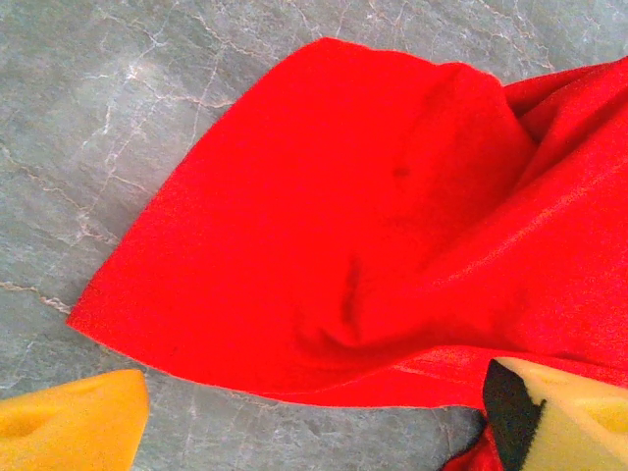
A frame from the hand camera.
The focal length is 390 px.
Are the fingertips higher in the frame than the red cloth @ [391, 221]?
no
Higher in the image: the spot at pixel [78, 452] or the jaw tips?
the jaw tips
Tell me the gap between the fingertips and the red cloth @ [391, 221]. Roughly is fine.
9 cm
